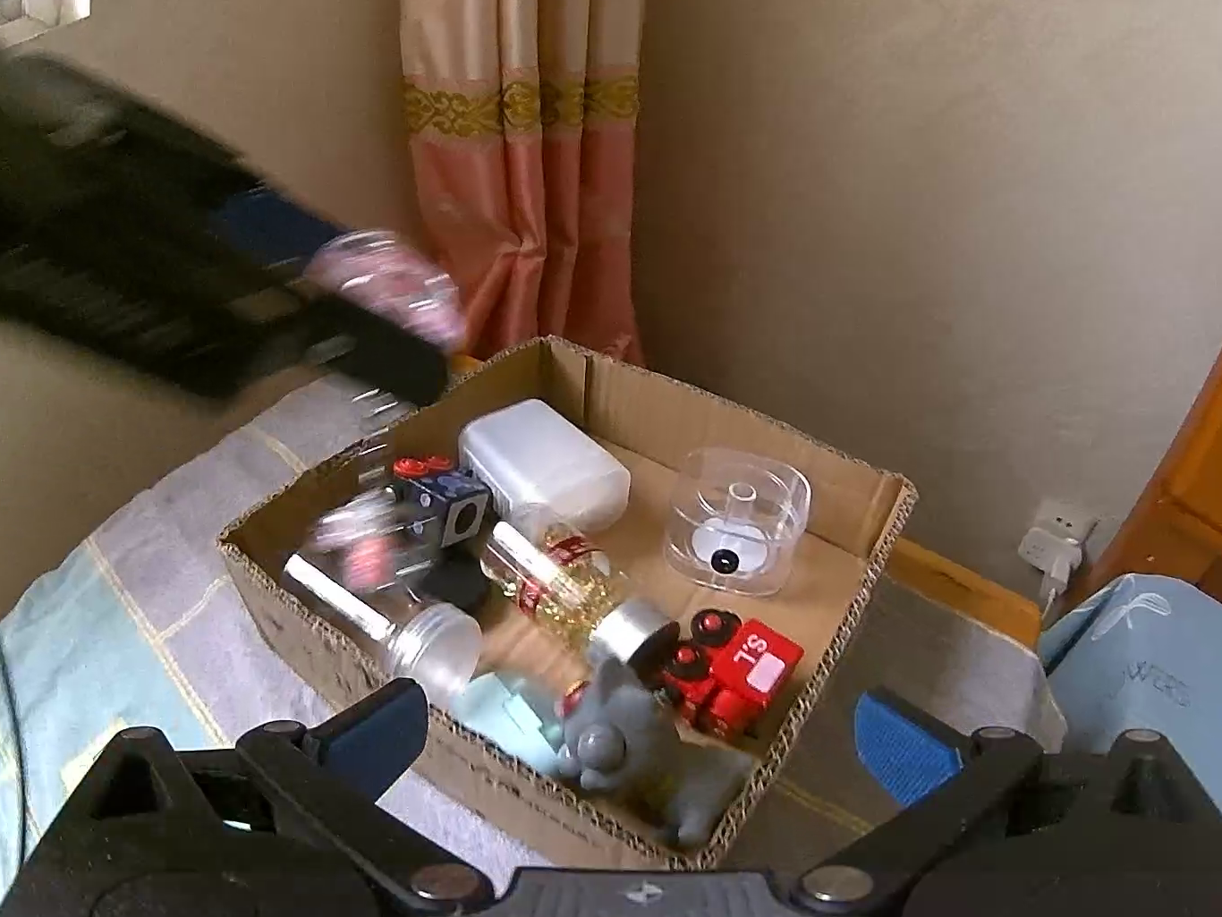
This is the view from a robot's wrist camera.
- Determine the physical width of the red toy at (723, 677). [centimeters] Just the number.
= 4.5
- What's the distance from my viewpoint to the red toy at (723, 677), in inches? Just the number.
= 10.9
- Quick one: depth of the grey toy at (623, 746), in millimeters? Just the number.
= 228
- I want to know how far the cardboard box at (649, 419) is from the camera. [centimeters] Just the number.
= 41.5
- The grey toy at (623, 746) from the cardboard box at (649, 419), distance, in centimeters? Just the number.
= 23.9
